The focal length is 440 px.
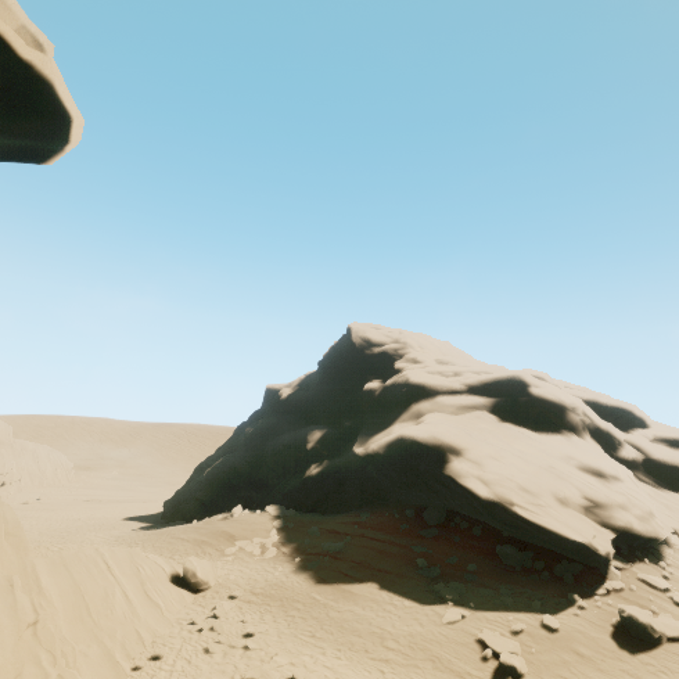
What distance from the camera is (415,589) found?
741 inches

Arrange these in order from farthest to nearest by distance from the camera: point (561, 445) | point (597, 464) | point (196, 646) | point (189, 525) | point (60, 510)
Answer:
point (60, 510)
point (189, 525)
point (561, 445)
point (597, 464)
point (196, 646)

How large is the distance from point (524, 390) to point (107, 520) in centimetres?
3832

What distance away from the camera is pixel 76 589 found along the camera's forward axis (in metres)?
15.5

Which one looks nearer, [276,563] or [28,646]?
[28,646]

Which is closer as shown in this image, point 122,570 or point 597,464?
point 122,570

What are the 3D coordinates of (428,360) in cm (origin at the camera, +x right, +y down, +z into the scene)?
(823, 213, 4069)

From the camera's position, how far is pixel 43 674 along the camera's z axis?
8.93 metres

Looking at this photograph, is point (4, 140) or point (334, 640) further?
point (334, 640)

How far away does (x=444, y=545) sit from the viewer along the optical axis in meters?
22.1

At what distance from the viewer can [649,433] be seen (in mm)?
33475

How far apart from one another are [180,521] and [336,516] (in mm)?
13714

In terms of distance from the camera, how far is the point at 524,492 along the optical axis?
2110 cm

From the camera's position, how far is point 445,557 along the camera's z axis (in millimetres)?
21111

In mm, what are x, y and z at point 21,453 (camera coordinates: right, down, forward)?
(-52195, 19013, 71775)

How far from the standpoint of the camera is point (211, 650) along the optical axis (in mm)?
14379

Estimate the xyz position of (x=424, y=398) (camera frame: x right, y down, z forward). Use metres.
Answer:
(6.58, 4.66, 33.93)

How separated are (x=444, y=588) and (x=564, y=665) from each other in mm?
5701

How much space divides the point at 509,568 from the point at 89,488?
2951 inches

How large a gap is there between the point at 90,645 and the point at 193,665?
325 centimetres

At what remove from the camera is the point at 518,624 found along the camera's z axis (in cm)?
1550

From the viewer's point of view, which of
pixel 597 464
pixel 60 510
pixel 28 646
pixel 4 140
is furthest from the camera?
pixel 60 510

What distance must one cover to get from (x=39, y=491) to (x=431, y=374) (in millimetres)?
62200
